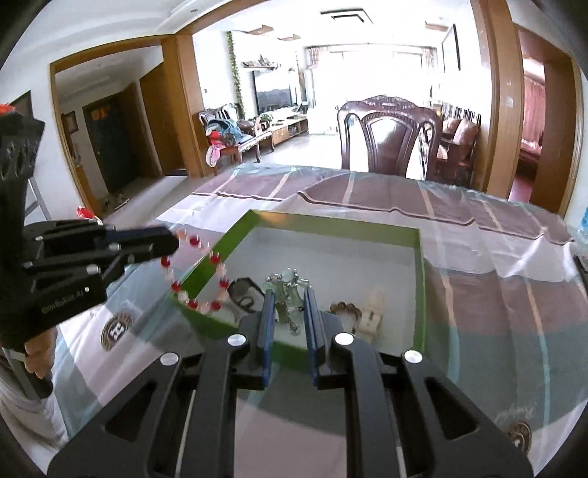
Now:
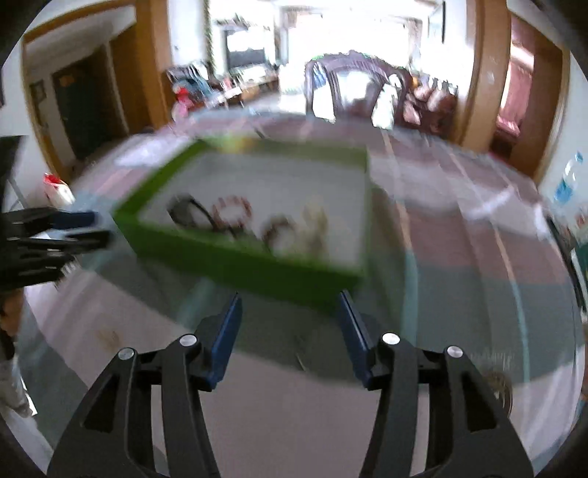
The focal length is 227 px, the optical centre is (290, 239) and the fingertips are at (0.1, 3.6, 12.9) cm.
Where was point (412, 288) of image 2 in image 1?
[454, 358]
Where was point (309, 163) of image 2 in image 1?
[362, 240]
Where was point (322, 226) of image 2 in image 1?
[383, 316]
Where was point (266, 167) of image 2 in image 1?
[320, 243]
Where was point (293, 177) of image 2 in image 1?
[346, 253]
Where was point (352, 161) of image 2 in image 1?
[404, 239]
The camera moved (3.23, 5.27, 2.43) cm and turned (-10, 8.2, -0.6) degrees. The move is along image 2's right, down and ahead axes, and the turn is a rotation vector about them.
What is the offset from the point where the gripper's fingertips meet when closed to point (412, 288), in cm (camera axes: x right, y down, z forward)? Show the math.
Match in image 1: (454, 358)
Lens distortion: too large to triangulate
Depth ≈ 20.1 cm
Right of the camera ≈ 12.2 cm
Down from the camera ≈ 4.9 cm
From the fingertips = (right, down, depth) - fingertips = (12.2, 4.9, 20.1) - (0.1, 3.6, 12.9) = (12.1, 1.3, 7.2) cm
Between the fingers? no
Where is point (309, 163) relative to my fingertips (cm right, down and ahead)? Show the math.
Match in image 1: (362, 240)
Lens distortion: too large to triangulate
Depth ≈ 31.0 cm
Right of the camera ≈ 2.7 cm
Down from the camera ≈ -10.7 cm
From the fingertips = (right, down, depth) - fingertips = (2.7, -10.7, 31.0) - (0.1, 3.6, 12.9) = (2.6, -14.3, 18.1) cm
Between the fingers? no
